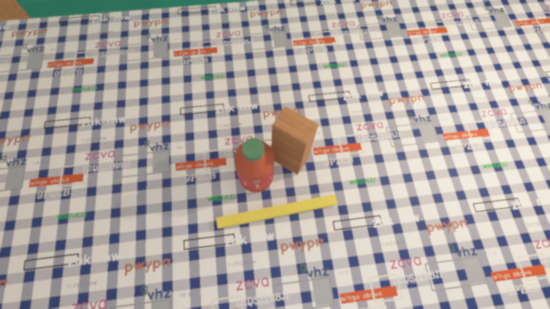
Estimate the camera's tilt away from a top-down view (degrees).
Approx. 22°
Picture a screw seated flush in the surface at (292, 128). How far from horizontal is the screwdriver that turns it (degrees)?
Approx. 90°
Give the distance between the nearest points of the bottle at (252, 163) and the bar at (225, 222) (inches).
Approx. 1.2 inches
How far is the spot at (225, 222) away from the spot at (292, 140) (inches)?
Approx. 6.9 inches
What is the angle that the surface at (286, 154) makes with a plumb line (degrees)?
Approx. 0°
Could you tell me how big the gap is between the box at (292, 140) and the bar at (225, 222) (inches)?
Approx. 1.9 inches
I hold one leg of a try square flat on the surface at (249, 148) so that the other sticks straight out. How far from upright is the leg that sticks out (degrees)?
Approx. 0°
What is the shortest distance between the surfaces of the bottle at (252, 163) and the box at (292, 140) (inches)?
Approx. 0.4 inches
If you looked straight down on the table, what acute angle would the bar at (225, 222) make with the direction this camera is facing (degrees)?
Approx. 75°
